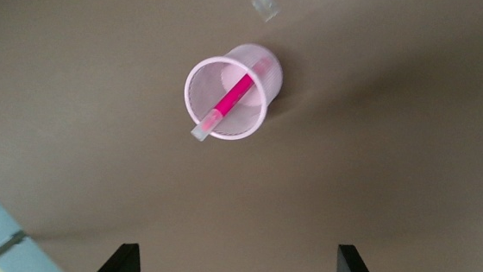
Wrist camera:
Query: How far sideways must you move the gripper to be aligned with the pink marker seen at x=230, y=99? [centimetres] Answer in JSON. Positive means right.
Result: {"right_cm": -2.2}
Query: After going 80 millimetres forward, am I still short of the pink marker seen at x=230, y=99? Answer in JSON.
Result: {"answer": true}
